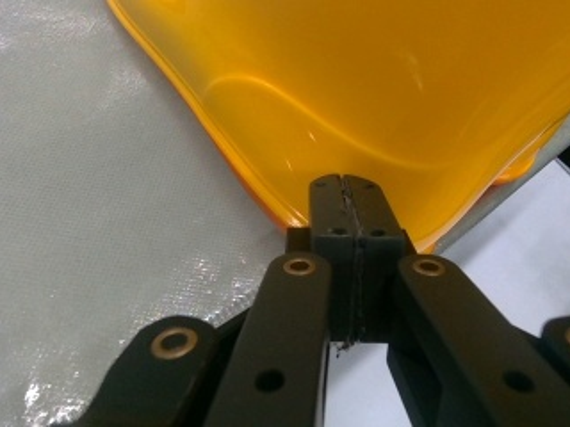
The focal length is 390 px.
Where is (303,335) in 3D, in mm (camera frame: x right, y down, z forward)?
(3, 19, 60)

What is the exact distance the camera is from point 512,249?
384 millimetres

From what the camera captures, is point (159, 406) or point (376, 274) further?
point (376, 274)

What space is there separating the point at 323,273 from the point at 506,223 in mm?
397

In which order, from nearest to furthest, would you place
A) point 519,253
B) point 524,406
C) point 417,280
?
1. point 524,406
2. point 417,280
3. point 519,253

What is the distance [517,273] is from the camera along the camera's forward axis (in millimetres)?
374

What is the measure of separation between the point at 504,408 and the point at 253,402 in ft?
0.102

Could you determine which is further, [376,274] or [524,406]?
[376,274]

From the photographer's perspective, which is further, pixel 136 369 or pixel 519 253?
pixel 519 253

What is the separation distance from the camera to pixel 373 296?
0.294 ft

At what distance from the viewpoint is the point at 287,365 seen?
0.054 m

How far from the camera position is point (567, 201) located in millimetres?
434

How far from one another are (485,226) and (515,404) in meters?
0.390

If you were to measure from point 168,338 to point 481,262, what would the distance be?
1.227 feet

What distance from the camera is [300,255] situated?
83 millimetres

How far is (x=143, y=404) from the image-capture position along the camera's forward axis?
0.170ft

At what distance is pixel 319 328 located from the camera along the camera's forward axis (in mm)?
62

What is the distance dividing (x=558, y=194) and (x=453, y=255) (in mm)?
188

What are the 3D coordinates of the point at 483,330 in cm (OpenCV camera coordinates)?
(3.1, 1.8, 5.8)

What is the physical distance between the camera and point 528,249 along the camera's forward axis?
38.9 cm

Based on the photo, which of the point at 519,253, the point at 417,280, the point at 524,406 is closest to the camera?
the point at 524,406

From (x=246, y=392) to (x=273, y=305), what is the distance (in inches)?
0.76

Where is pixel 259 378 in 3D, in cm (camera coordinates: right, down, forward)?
(-0.3, 2.3, 5.3)
